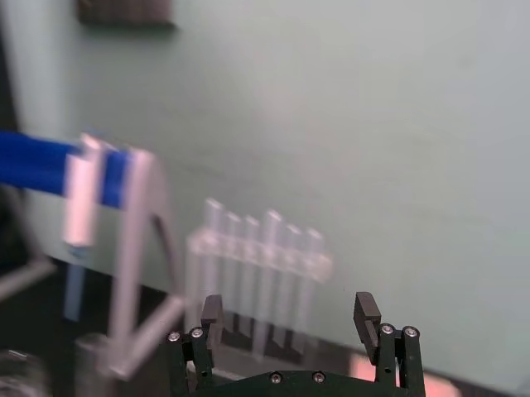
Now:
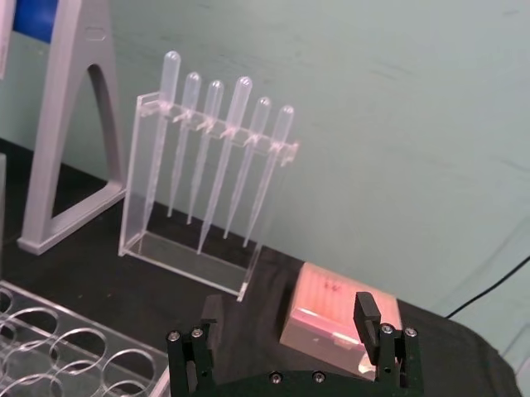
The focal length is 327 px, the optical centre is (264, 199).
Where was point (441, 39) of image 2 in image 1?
[448, 114]
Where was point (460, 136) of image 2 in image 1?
[493, 195]
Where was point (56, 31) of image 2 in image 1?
[127, 202]
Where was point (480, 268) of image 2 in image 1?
out of view
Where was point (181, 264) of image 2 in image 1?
[243, 371]
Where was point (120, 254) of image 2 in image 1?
[189, 368]
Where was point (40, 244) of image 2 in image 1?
[124, 369]
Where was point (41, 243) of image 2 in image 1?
[125, 368]
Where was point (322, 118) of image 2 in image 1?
[353, 199]
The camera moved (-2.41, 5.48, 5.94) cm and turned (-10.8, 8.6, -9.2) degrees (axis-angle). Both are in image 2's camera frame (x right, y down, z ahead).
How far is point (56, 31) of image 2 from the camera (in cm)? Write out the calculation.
Match in image 1: (127, 202)
Lens distortion: small
Corrected for the turn = (127, 202) rotated by (10.8, -8.6, 9.2) degrees = (68, 109)
Shift in y = 109 − 31 = 78 px
Pixels from centre = 109 − 199 = -90 px
Depth = (focal length × move down − pixels from centre × move ahead) / shift = (327 × 5.48 − (-90) × 5.94) / 78 = (1791.96 − (-534.6)) / 78 = 2326.56 / 78 = 29.8 cm
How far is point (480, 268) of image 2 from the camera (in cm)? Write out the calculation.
Match in image 1: out of view, so can't triangulate
Estimated depth ≈ 74.3 cm
